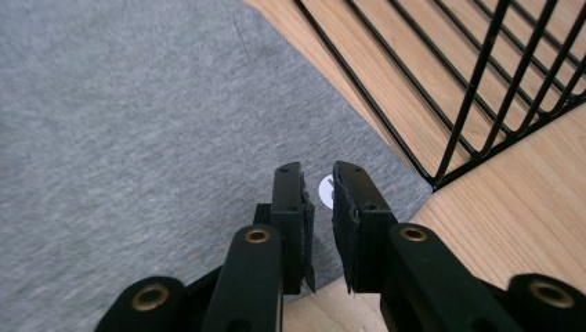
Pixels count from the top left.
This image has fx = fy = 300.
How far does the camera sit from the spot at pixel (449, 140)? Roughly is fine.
approx. 15 centimeters
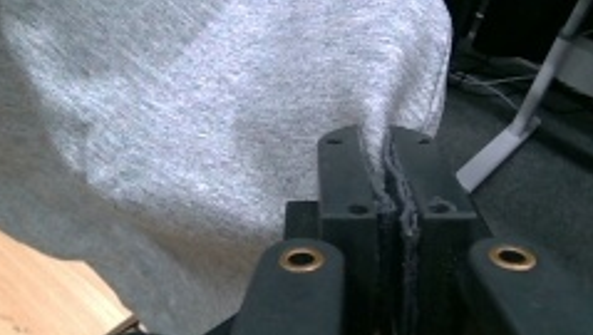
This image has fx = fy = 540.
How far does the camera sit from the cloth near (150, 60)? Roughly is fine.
approx. 17 centimeters
